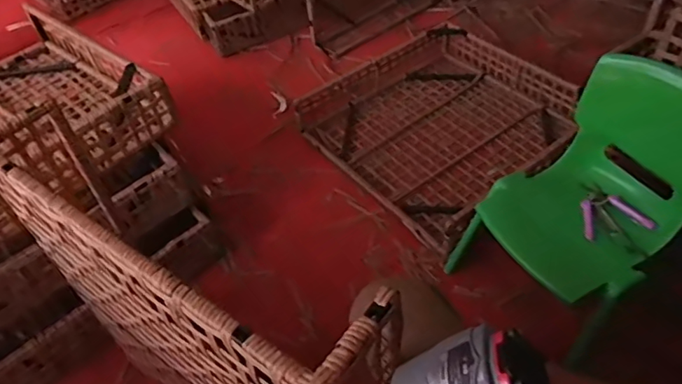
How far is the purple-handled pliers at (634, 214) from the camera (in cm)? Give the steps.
Opposite edges: (584, 224), (656, 224)
Real size parallel to the image plane ≈ 14.4 cm
Size in the image = 656 - 584 = 72 px
Focal length ≈ 530 px
Distance = focal length * real size / size in the image = 530 * 14.4 / 72 = 106.0 cm
